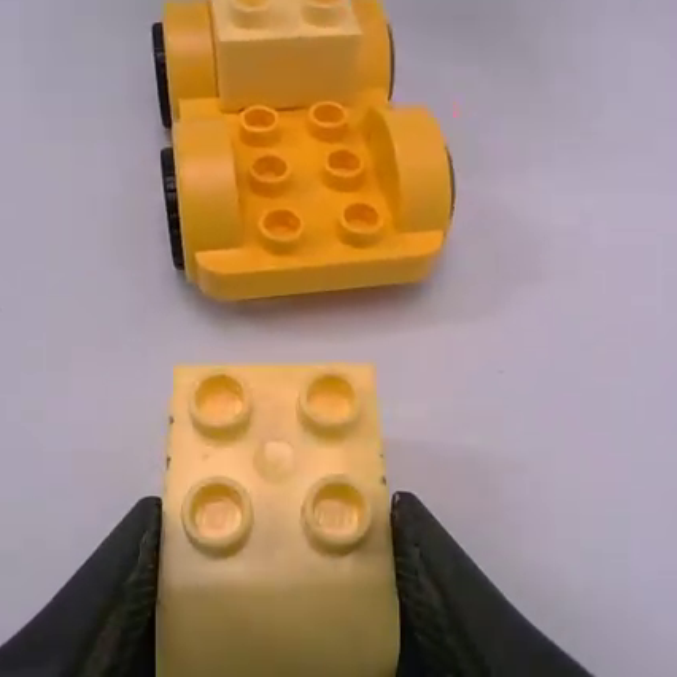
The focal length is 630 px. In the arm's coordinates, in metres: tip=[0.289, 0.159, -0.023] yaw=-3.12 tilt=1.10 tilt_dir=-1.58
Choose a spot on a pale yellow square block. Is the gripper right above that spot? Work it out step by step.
Pale yellow square block: at (275, 464)
Spot straight below the gripper: (281, 531)
Offset right in the image ≈ -0.002 m
Offset up in the image ≈ 0.007 m
Image right, in the arm's axes = (cos(yaw), sin(yaw)) = (cos(-3.12), sin(-3.12)) = (-1.000, -0.022)
Image up, in the arm's axes = (-sin(yaw), cos(yaw)) = (0.022, -1.000)
Move = offset right · image right + offset up · image up = -0.002 · (-1.000, -0.022) + 0.007 · (0.022, -1.000) = (0.002, -0.007) m
New position = tip + move = (0.289, 0.159) + (0.002, -0.007) = (0.291, 0.152) m
Distance to move = √(0.002² + (-0.007)²) = 0.007 m
Lined up (within 0.02 m)? 0.007 < 0.02, so yes
